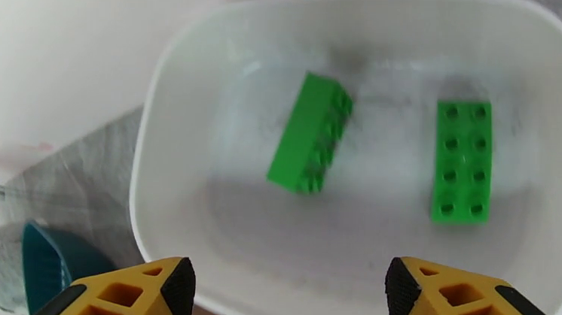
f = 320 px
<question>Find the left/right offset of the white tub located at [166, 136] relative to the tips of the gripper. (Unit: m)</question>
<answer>From here, 0.078 m left.</answer>
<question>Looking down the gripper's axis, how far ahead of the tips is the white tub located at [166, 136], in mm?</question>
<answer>107 mm more.</answer>
